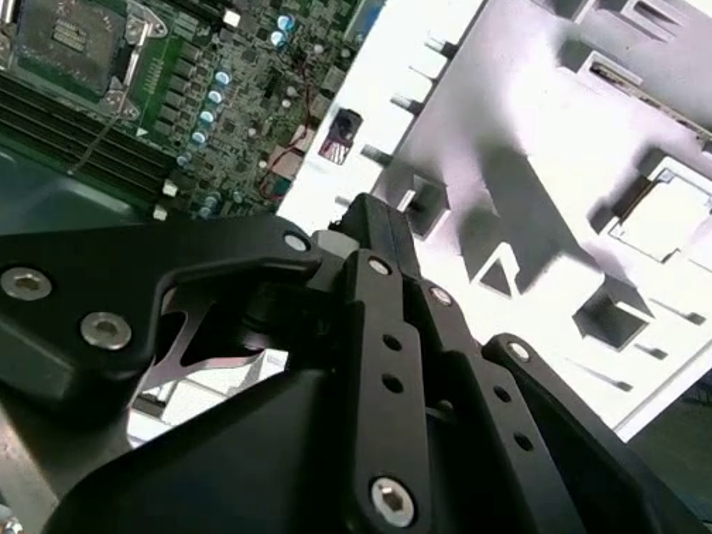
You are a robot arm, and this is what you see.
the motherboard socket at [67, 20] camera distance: 31.6 cm.
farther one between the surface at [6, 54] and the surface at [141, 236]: The surface at [6, 54].
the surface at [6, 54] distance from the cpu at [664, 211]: 42.3 cm.
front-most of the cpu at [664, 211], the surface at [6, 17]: The surface at [6, 17].
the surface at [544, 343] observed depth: 45.2 cm.
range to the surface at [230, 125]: 34.8 cm.
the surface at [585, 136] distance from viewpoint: 35.9 cm.
